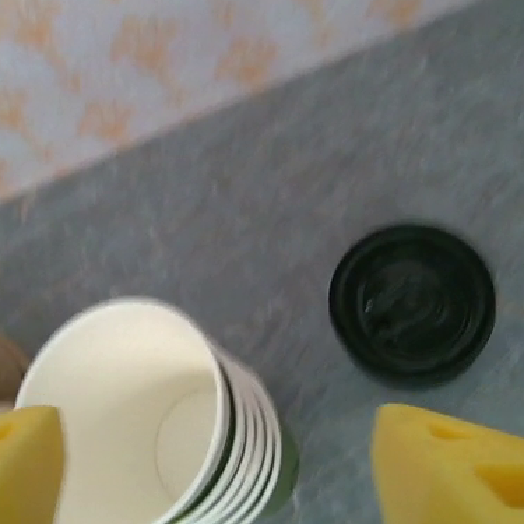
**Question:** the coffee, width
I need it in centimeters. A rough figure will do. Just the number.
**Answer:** 9

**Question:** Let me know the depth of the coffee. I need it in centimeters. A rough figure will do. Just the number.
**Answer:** 33

